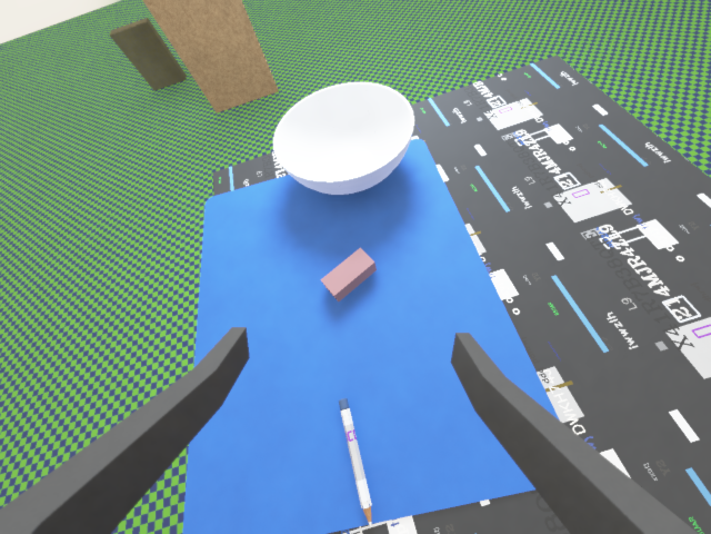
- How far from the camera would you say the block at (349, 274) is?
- 31.2 cm
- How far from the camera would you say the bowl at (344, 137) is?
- 43.1 cm
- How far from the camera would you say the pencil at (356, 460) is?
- 24.4 cm
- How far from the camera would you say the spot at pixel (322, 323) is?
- 31.4 cm
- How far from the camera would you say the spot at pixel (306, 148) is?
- 41.5 cm
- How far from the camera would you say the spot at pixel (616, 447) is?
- 22.7 cm
